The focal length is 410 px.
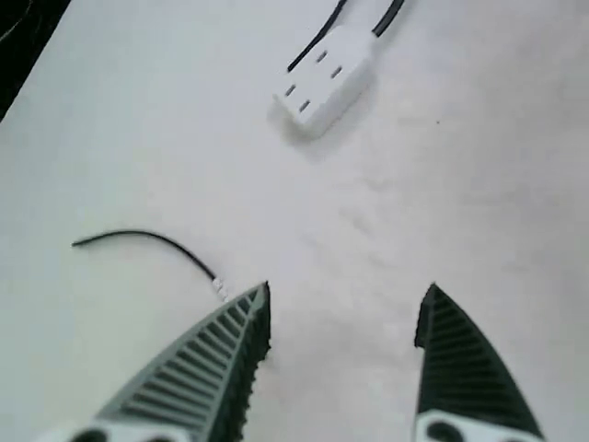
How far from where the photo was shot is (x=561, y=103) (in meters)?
0.18

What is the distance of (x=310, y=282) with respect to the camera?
0.22 m

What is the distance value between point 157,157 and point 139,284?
0.274ft

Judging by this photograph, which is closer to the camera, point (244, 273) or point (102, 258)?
point (244, 273)

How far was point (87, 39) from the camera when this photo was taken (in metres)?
0.31

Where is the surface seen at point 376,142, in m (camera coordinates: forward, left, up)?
(0.214, -0.042, 0.041)

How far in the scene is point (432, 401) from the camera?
83 mm

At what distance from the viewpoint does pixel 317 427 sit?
0.710 ft

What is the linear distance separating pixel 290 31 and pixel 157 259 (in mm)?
161

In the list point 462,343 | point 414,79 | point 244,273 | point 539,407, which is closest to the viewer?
point 462,343

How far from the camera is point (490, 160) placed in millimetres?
192

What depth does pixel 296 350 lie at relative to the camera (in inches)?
8.81

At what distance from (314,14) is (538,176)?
0.15 meters

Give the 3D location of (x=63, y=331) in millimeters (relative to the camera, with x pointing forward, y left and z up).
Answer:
(298, 165, -79)

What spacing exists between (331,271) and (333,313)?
0.072ft

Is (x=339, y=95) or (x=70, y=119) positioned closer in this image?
(x=339, y=95)

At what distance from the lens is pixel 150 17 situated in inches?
11.34
